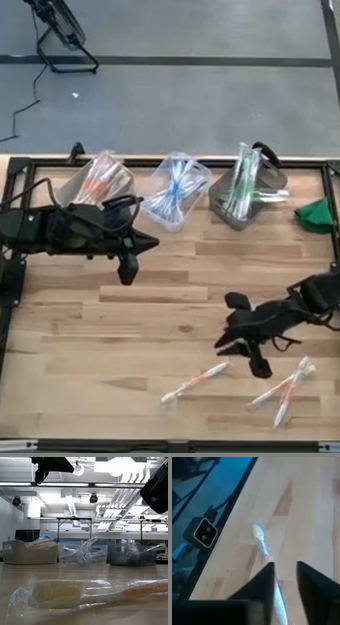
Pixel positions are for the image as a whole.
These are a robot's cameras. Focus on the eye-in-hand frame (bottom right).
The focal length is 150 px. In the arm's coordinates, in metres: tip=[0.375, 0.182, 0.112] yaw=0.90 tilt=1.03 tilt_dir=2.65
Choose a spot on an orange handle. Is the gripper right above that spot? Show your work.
Orange handle: at (260, 541)
Going straight down, the gripper lands at: (306, 606)
Gap right in the picture ≈ -0.067 m
Gap up in the picture ≈ 0.114 m
Picture right, in the arm's axes = (cos(yaw), sin(yaw)) = (cos(0.90), sin(0.90)) = (0.622, 0.783)
Picture up, in the arm's axes = (-sin(yaw), cos(yaw)) = (-0.783, 0.622)
Move = gap right * picture right + gap up * picture up = -0.067 * (0.622, 0.783) + 0.114 * (-0.783, 0.622) = (-0.131, 0.018) m
Goal = tip + move = (0.375, 0.182) + (-0.131, 0.018) = (0.244, 0.200) m
Length of the move = sqrt((-0.131)^2 + 0.018^2) = 0.132 m
Lined up (within 0.02 m)? 0.132 >= 0.02, so no
